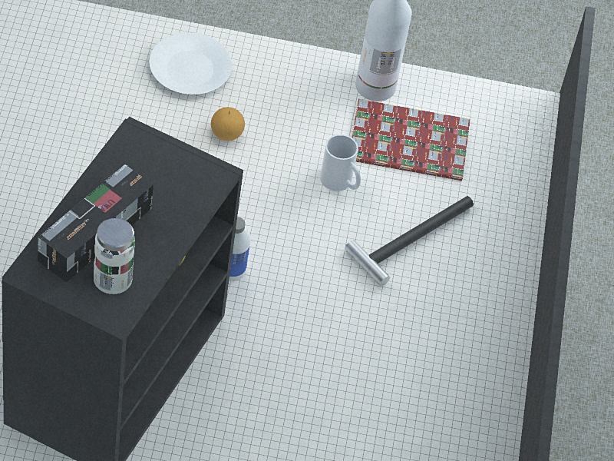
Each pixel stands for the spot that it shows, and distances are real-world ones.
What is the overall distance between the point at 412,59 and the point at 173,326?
1.80 metres

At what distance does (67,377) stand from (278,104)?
100.6 centimetres

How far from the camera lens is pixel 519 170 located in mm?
4401

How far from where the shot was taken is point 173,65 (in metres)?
4.47

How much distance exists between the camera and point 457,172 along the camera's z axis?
14.325 ft

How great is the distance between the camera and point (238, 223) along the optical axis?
159.22 inches

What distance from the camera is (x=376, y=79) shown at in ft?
14.51

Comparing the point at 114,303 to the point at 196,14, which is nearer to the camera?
the point at 114,303

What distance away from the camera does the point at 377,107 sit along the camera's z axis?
14.606 ft

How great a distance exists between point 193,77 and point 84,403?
1.00m

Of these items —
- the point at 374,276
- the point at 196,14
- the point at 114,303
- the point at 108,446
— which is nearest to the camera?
the point at 114,303

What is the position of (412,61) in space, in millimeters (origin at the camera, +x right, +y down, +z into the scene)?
(276, -442, 5474)

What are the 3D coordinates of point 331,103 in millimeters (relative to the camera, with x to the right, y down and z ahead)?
(51, -270, 4459)

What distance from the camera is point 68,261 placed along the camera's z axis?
3505 millimetres

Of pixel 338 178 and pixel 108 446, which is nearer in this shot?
pixel 108 446

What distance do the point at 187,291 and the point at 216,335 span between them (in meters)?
0.33

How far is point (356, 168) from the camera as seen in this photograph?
4242mm
